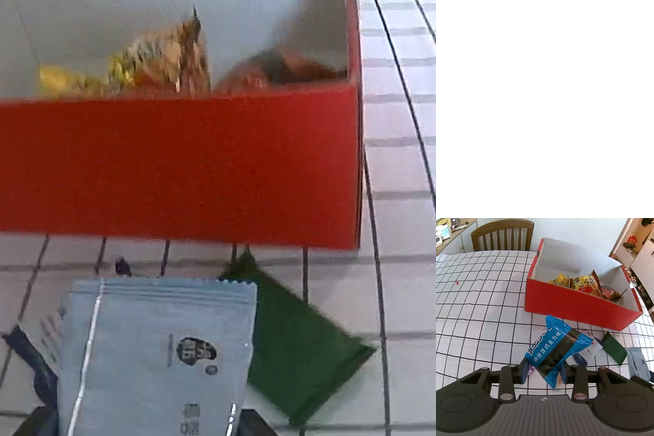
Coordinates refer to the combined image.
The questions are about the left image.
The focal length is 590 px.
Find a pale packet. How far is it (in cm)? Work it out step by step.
Pixel: (152, 395)
Edge pixels: (57, 396), (239, 411)
Span in the image = √((239 - 57)² + (411 - 396)²) = 183 px
Real span ≈ 4.5 cm
Distance = focal length × real span / span in the image = 590 × 4.5 / 183 = 14.5 cm
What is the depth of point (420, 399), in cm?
24.3
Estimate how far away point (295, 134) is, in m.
0.239
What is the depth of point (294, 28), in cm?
41.0
